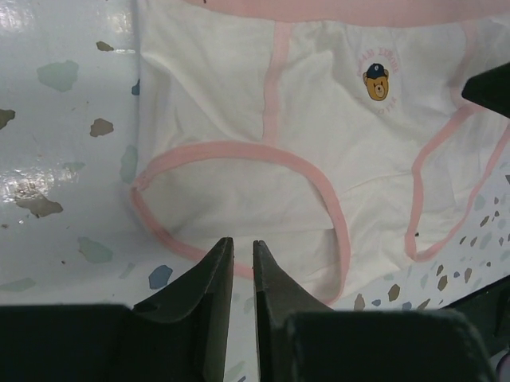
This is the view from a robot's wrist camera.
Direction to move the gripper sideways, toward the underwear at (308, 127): right.
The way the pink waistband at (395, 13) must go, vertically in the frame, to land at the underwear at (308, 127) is down.
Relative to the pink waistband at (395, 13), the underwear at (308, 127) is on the left in the image.
